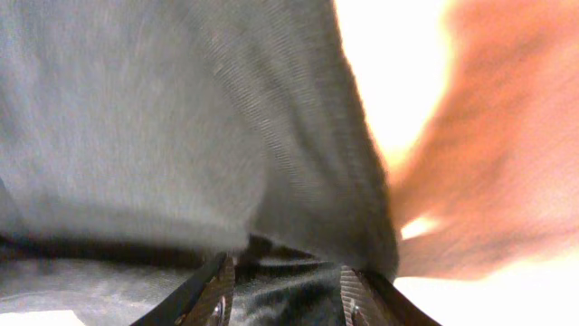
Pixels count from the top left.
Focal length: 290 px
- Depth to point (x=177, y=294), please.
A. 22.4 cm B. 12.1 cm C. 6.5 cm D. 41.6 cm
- C. 6.5 cm
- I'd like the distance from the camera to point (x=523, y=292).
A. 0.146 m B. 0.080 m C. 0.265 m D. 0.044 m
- B. 0.080 m
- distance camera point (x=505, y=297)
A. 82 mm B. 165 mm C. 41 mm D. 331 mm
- A. 82 mm
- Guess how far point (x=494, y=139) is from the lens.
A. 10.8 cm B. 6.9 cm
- B. 6.9 cm
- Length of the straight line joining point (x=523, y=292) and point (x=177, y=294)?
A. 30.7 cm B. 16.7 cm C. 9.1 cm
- C. 9.1 cm
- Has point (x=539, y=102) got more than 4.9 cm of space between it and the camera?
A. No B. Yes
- B. Yes
